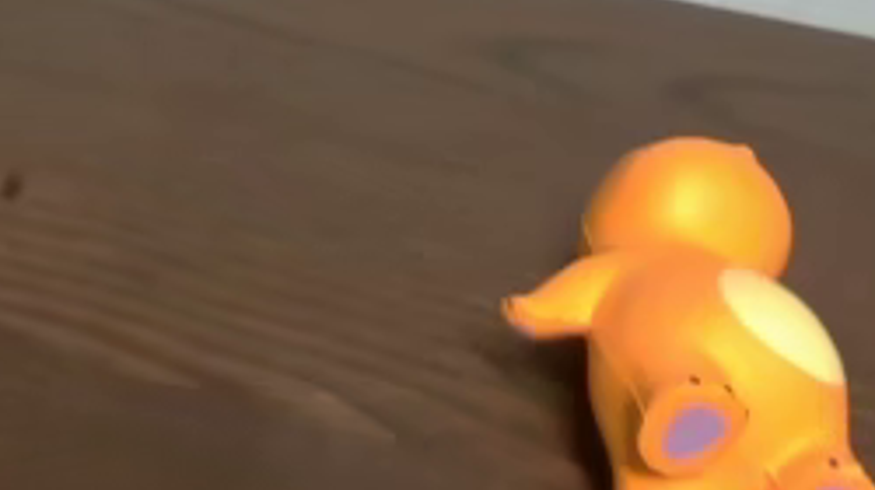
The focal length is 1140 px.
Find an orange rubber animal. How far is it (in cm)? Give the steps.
Position in the image: (719, 390)
Edge pixels: (589, 395), (820, 324)
Apparent size = √((820 − 589)² + (395 − 324)²) = 242 px
Physical size ≈ 6.0 cm
Distance = focal length × physical size ÷ apparent size = 1140 × 6.0 ÷ 242 = 28.3 cm
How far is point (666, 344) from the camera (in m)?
0.28
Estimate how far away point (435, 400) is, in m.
0.34
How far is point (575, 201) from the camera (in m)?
0.44
